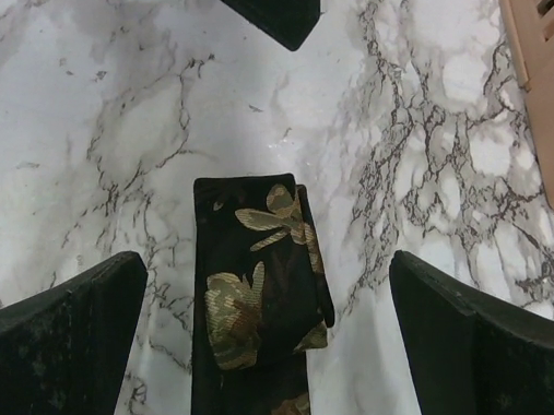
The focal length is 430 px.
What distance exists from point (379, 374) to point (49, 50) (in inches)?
8.34

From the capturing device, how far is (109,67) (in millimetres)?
207

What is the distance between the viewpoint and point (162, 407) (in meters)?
0.162

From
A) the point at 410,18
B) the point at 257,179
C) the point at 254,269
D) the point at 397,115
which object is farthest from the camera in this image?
the point at 410,18

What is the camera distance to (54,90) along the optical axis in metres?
0.200

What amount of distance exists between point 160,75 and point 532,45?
18.9cm

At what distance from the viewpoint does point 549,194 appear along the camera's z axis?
0.200m

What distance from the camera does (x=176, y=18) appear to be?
219 mm

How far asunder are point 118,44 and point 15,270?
0.116 metres

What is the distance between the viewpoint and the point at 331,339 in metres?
0.175

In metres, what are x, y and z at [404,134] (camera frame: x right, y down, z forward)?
(0.062, -0.035, 0.208)

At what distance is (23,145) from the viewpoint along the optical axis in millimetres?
190

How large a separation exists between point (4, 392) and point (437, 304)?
9.1cm

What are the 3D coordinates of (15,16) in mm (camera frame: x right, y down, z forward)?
(-130, -95, 212)

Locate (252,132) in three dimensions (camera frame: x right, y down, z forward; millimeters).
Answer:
(-11, -35, 202)

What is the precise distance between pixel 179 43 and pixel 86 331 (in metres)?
0.157

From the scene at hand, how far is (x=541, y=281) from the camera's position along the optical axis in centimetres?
19.0

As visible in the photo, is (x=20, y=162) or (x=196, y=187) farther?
(x=20, y=162)

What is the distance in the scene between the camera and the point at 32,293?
171mm

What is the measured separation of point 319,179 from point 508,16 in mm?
147

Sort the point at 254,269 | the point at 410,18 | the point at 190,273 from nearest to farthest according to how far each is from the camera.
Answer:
1. the point at 254,269
2. the point at 190,273
3. the point at 410,18

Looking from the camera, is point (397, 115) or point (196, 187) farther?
point (397, 115)

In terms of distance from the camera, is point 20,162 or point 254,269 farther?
point 20,162
